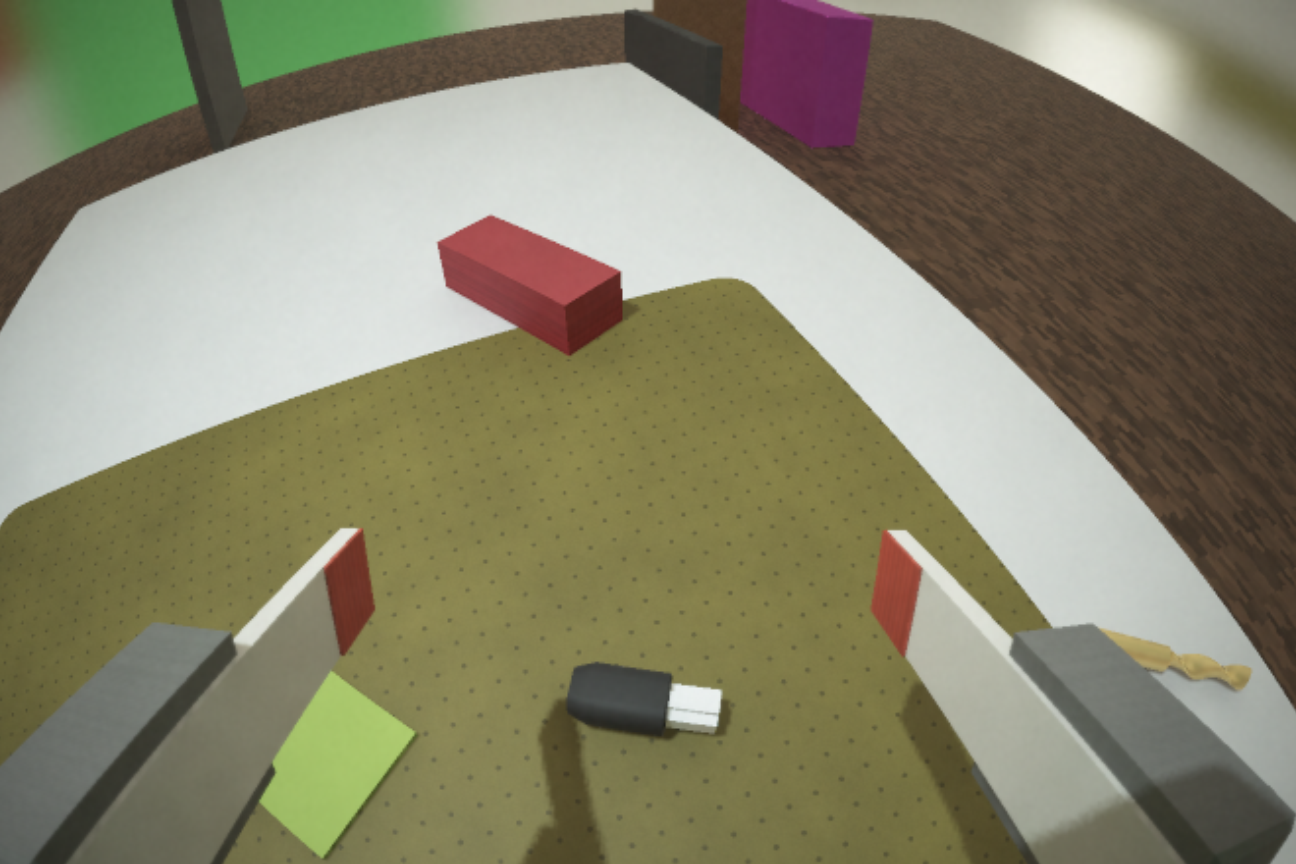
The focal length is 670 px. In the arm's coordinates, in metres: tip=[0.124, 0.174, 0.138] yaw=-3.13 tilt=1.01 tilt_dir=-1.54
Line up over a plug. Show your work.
Plug: at (639, 700)
Going straight down, the gripper lands at: (630, 723)
Offset right in the image ~ 0.002 m
Offset up in the image ~ 0.006 m
Image right, in the arm's axes = (cos(yaw), sin(yaw)) = (cos(-3.13), sin(-3.13)) = (-1.000, -0.012)
Image up, in the arm's axes = (-sin(yaw), cos(yaw)) = (0.012, -1.000)
Move = offset right * image right + offset up * image up = 0.002 * (-1.000, -0.012) + 0.006 * (0.012, -1.000) = (-0.002, -0.006) m
New position = tip + move = (0.124, 0.174) + (-0.002, -0.006) = (0.122, 0.168) m
Length of the move = sqrt((-0.002)**2 + (-0.006)**2) = 0.006 m
Lined up before the move (within 0.02 m)? 0.006 < 0.02, so yes
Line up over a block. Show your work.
Block: at (533, 283)
Going straight down, the gripper lands at: (630, 723)
Offset right in the image ~ -0.044 m
Offset up in the image ~ 0.194 m
Image right, in the arm's axes = (cos(yaw), sin(yaw)) = (cos(-3.13), sin(-3.13)) = (-1.000, -0.012)
Image up, in the arm's axes = (-sin(yaw), cos(yaw)) = (0.012, -1.000)
Move = offset right * image right + offset up * image up = -0.044 * (-1.000, -0.012) + 0.194 * (0.012, -1.000) = (0.046, -0.193) m
New position = tip + move = (0.124, 0.174) + (0.046, -0.193) = (0.170, -0.019) m
Length of the move = sqrt(0.046**2 + (-0.193)**2) = 0.198 m
Lined up before the move (within 0.02 m)? 0.198 >= 0.02, so no
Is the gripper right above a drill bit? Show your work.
Drill bit: at (1187, 662)
Going straight down, the gripper lands at: (630, 723)
Offset right in the image ~ 0.208 m
Offset up in the image ~ 0.000 m
Image right, in the arm's axes = (cos(yaw), sin(yaw)) = (cos(-3.13), sin(-3.13)) = (-1.000, -0.012)
Image up, in the arm's axes = (-sin(yaw), cos(yaw)) = (0.012, -1.000)
Move = offset right * image right + offset up * image up = 0.208 * (-1.000, -0.012) + 0.000 * (0.012, -1.000) = (-0.208, -0.002) m
New position = tip + move = (0.124, 0.174) + (-0.208, -0.002) = (-0.084, 0.172) m
Length of the move = sqrt((-0.208)**2 + (-0.002)**2) = 0.208 m
Lined up (within 0.02 m)? 0.208 >= 0.02, so no
